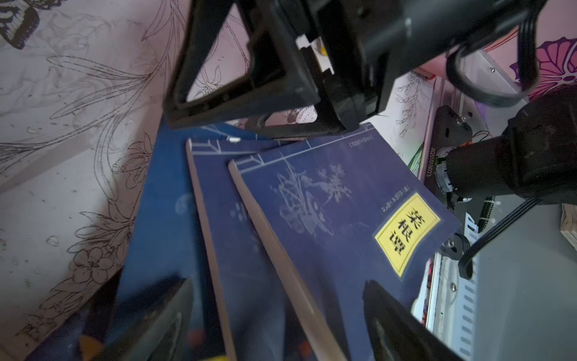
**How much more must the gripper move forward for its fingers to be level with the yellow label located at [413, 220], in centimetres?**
7.2

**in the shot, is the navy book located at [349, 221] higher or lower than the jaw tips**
higher

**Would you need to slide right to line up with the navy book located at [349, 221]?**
yes

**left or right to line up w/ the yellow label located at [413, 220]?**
right

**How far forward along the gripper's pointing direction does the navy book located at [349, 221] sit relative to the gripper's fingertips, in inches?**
2.1

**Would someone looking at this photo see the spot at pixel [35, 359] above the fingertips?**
no

